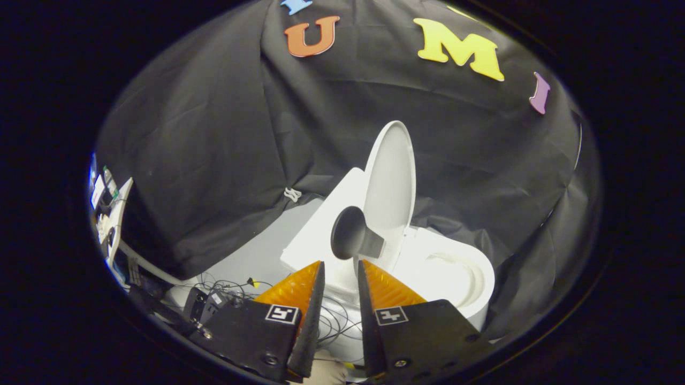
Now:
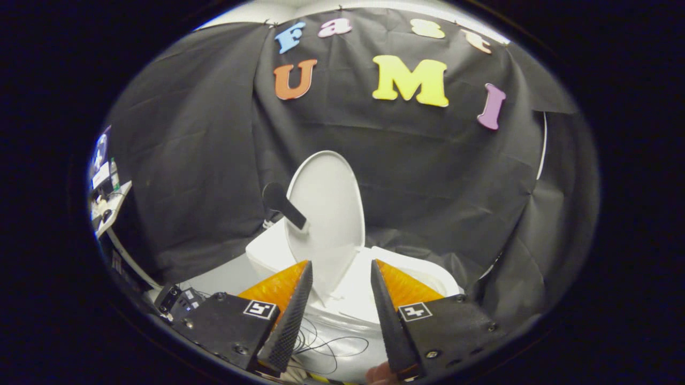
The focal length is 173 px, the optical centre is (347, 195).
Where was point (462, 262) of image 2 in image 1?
[492, 241]
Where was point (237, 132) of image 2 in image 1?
[247, 96]
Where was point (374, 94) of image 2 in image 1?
[420, 53]
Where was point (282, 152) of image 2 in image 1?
[303, 113]
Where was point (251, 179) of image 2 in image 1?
[268, 146]
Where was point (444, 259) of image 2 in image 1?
[475, 235]
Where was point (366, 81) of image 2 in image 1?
[407, 39]
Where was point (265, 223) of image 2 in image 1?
[287, 191]
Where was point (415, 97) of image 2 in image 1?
[469, 64]
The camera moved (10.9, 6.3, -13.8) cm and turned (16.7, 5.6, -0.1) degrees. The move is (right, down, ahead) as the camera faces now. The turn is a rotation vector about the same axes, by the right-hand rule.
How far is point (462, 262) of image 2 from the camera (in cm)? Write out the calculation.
Match in image 1: (492, 241)
Lens distortion: too large to triangulate
Depth by eye ≈ 94.3 cm
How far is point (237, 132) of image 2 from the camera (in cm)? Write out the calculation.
Match in image 1: (247, 96)
Lens distortion: too large to triangulate
Depth by eye ≈ 95.8 cm
